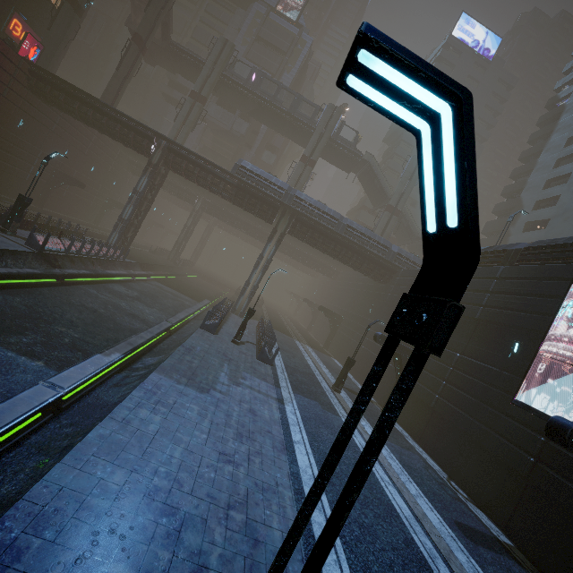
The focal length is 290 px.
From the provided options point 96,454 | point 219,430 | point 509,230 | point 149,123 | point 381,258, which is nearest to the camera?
point 96,454

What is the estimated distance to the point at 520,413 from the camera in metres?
12.5

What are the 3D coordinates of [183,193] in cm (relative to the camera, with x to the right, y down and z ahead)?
(-1685, -1510, 4669)

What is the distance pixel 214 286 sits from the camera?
54.8 meters

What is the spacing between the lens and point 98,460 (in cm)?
552

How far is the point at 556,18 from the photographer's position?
3123 inches

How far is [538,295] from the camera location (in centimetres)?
1446

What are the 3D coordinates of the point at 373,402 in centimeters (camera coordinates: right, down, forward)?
(670, 890, 2200)

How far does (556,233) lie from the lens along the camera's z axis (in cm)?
3164

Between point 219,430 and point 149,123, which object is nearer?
point 219,430

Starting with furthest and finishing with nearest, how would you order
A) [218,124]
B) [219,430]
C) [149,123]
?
[149,123] → [218,124] → [219,430]

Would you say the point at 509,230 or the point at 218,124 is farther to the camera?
the point at 218,124

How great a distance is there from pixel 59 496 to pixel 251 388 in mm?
8496

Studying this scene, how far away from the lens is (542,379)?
12609mm

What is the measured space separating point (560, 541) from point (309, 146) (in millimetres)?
40953

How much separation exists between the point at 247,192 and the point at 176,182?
24509 millimetres

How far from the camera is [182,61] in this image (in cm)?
3966

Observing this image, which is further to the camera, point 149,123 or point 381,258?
point 149,123

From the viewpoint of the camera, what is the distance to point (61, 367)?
31.0 ft

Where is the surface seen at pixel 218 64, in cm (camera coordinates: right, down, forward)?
(-894, -2905, 3741)

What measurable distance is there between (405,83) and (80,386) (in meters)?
9.99

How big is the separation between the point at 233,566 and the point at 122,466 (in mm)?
2731

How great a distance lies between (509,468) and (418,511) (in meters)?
5.65
